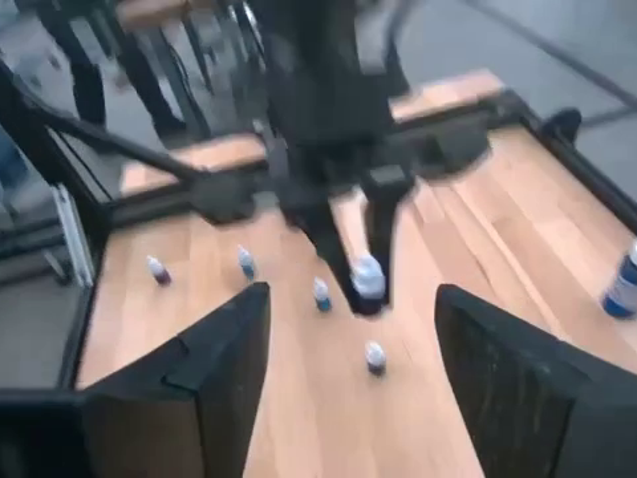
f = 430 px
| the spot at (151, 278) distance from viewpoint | 24.8 inches |
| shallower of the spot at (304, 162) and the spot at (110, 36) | The spot at (304, 162) |
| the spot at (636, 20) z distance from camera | 101.5 inches |
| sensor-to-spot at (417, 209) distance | 24.7 inches |
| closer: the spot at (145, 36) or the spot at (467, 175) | The spot at (467, 175) |
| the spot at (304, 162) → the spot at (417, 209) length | 15.9 inches |
